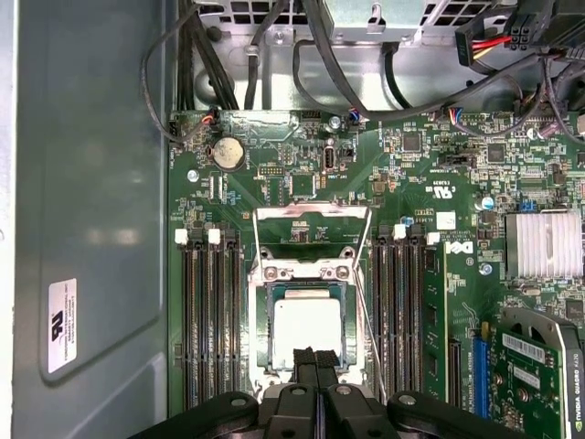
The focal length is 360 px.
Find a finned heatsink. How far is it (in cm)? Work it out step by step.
Pixel: (543, 241)
Edge pixels: (542, 213), (545, 277)
Span in pixels = √((545 − 542)² + (277 − 213)²) = 64 px
True span ≈ 4.2 cm
Depth = focal length × true span / span in pixels = 360 × 4.2 / 64 = 23.6 cm
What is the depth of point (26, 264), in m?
0.109
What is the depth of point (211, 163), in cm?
24.0
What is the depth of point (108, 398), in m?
0.160
